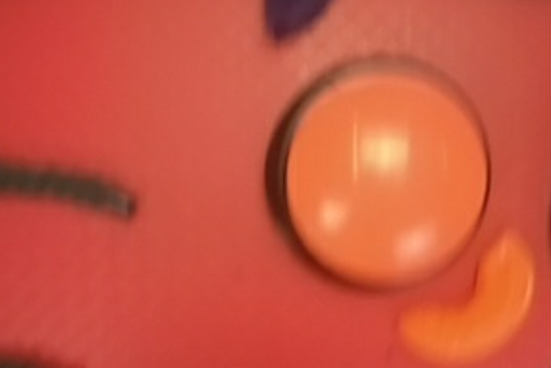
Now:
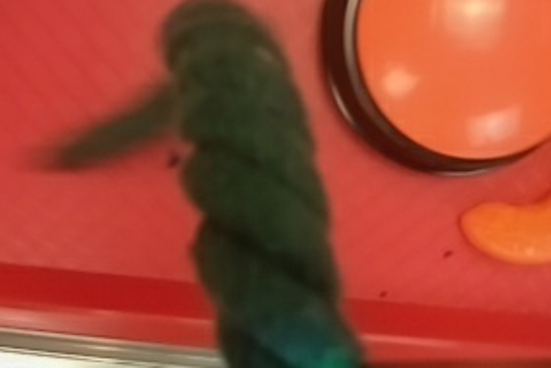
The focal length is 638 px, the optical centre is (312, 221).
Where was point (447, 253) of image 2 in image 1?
[389, 354]
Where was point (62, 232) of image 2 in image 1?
[66, 355]
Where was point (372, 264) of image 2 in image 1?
[328, 366]
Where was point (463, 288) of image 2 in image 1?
out of view
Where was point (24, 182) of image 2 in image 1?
[33, 316]
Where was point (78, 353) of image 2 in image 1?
out of view
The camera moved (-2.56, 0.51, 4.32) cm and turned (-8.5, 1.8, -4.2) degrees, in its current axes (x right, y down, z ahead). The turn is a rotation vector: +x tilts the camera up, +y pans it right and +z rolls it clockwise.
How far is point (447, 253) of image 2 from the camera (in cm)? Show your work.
Match in image 1: (389, 354)
Lens distortion: small
With the camera's turn undone = (389, 354) rotated by (8.5, -1.8, 4.2) degrees = (361, 262)
Disparity in x = 361 - 447 = -86 px
Pixels from centre = 361 - 312 = 49 px
Depth = (focal length · move right - pixels from centre · move ahead) / disparity = (638 · (-2.56) - 49 · 4.32) / (-86) = (-1633.28 - 211.68) / (-86) = -1844.96 / (-86) = 21.5 cm
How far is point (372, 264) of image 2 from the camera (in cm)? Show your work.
Match in image 1: (328, 366)
Lens distortion: small
With the camera's turn undone = (328, 366) rotated by (8.5, -1.8, 4.2) degrees = (301, 269)
Disparity in x = 301 - 372 = -71 px
Pixels from centre = 301 - 312 = -11 px
Depth = (focal length · move right - pixels from centre · move ahead) / disparity = (638 · (-2.56) - (-11) · 4.32) / (-71) = (-1633.28 - (-47.52)) / (-71) = -1585.76 / (-71) = 22.3 cm
